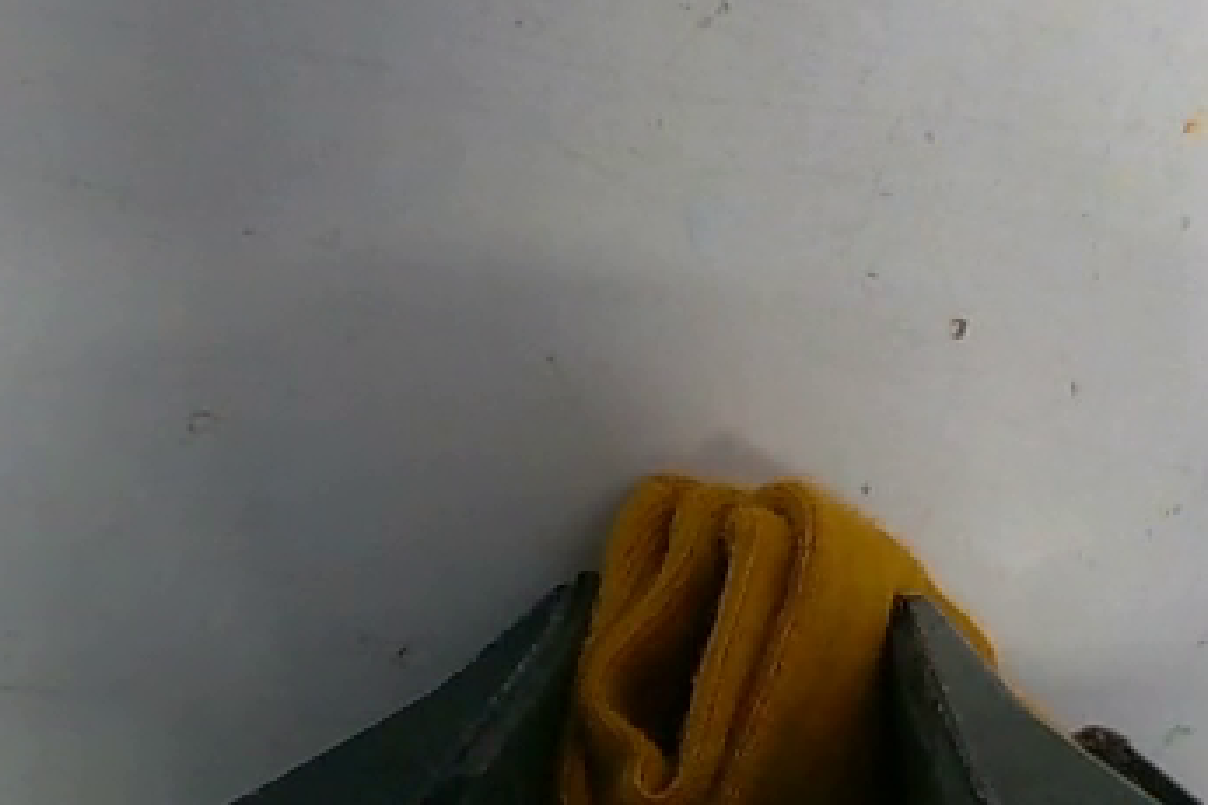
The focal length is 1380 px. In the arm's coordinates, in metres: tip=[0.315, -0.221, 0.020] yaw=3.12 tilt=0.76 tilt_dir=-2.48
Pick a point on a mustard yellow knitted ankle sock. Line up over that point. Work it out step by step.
Mustard yellow knitted ankle sock: at (726, 761)
Going straight down, the gripper lands at: (742, 619)
Gap right in the picture: about -0.016 m
Gap up in the picture: about 0.002 m
Picture right, in the arm's axes = (cos(yaw), sin(yaw)) = (cos(3.12), sin(3.12)) = (-1.000, 0.022)
Picture up, in the arm's axes = (-sin(yaw), cos(yaw)) = (-0.022, -1.000)
Move = gap right * picture right + gap up * picture up = -0.016 * (-1.000, 0.022) + 0.002 * (-0.022, -1.000) = (0.016, -0.002) m
New position = tip + move = (0.315, -0.221) + (0.016, -0.002) = (0.331, -0.223) m
Distance to move = sqrt(0.016^2 + (-0.002)^2) = 0.016 m
Lined up already (within 0.02 m)? 0.016 < 0.02, so yes
